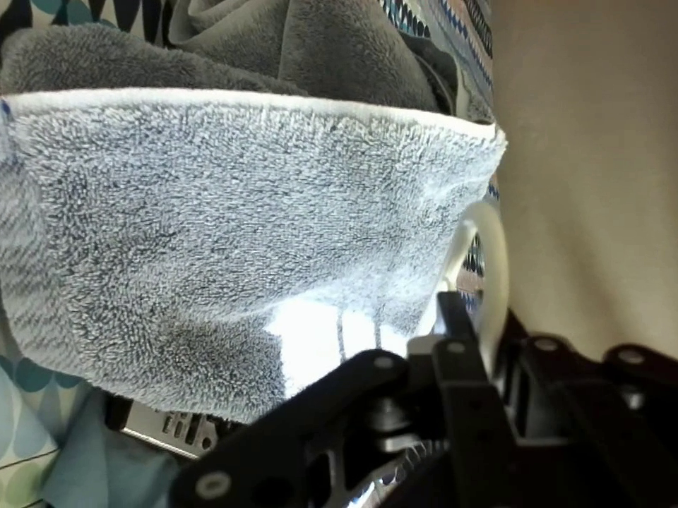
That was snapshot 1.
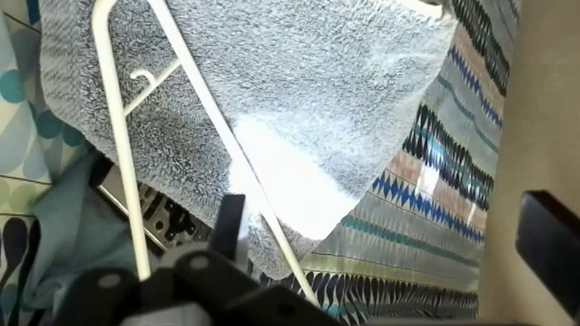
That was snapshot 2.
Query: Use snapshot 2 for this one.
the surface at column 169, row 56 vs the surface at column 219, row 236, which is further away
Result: the surface at column 169, row 56
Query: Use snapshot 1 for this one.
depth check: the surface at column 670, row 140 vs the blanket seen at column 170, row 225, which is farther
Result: the surface at column 670, row 140
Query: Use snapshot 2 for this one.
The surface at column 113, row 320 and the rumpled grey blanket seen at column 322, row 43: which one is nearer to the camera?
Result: the surface at column 113, row 320
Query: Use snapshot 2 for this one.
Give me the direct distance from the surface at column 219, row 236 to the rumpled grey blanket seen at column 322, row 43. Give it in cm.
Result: 18.8 cm
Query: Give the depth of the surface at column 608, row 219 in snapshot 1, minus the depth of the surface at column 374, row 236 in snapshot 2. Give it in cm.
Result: 68.4 cm
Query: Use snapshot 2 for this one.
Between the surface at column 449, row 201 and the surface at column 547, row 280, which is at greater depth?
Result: the surface at column 449, row 201
